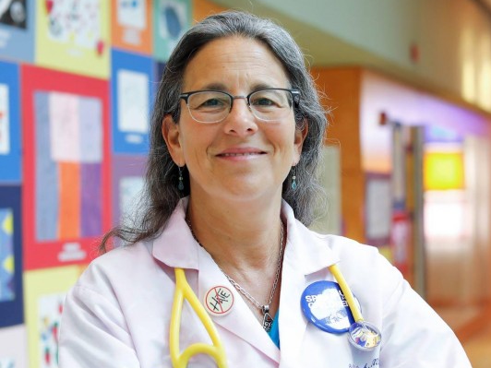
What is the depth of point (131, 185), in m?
4.672
